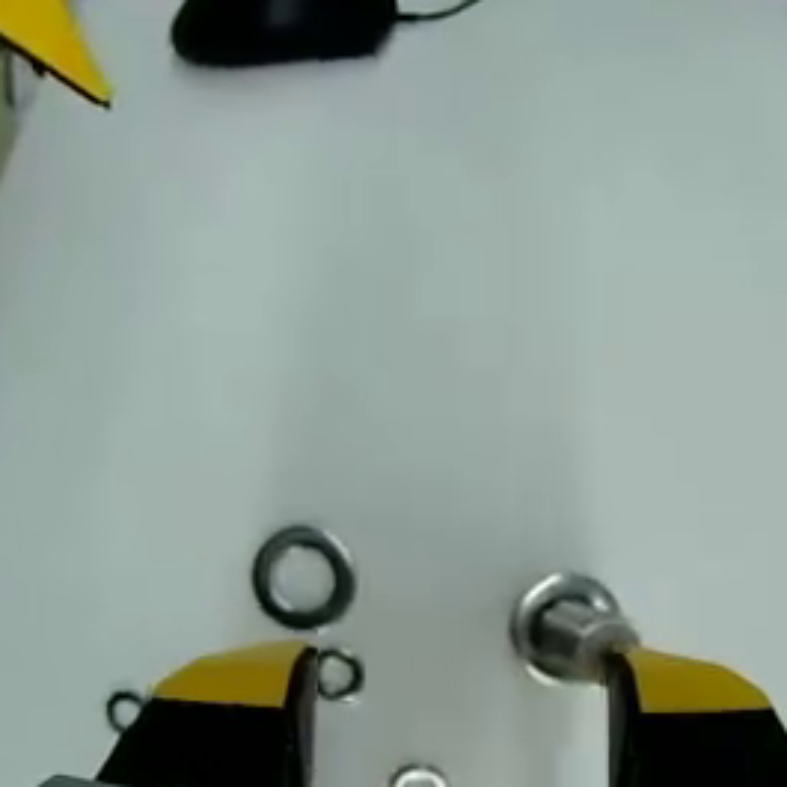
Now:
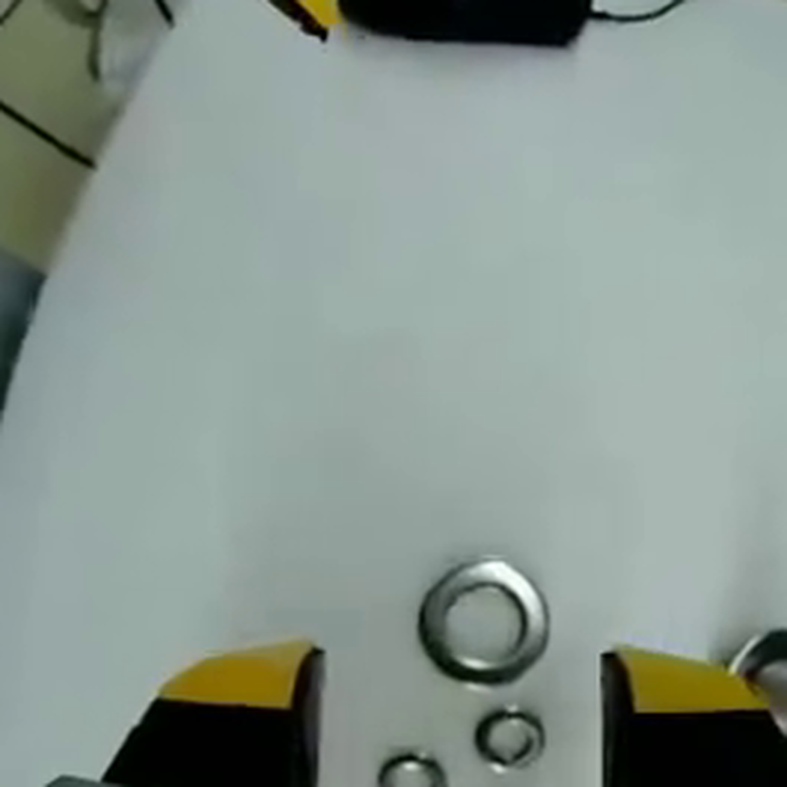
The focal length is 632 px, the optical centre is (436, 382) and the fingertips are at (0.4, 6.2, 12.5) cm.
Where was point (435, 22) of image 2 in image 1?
[255, 49]
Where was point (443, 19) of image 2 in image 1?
[263, 45]
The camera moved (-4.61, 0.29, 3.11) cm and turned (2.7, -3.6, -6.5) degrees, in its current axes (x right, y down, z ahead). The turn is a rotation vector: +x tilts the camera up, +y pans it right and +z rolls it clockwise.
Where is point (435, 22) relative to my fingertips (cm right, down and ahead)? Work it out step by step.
In image 1: (255, 49)
Lens distortion: too large to triangulate
Depth by eye ≈ 23.0 cm
Right of the camera ≈ 0.0 cm
Down from the camera ≈ -14.8 cm
From the fingertips = (right, down, depth) - fingertips = (0.0, -14.8, 23.0) - (0.4, 6.2, 12.5) = (-0.4, -21.0, 10.5) cm
Would closing now pinch that exact spot? no
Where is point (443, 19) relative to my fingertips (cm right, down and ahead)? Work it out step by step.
In image 1: (263, 45)
Lens distortion: too large to triangulate
Depth by eye ≈ 22.8 cm
Right of the camera ≈ 0.3 cm
Down from the camera ≈ -14.9 cm
From the fingertips = (right, down, depth) - fingertips = (0.3, -14.9, 22.8) - (0.4, 6.2, 12.5) = (-0.1, -21.1, 10.3) cm
Would closing now pinch that exact spot? no
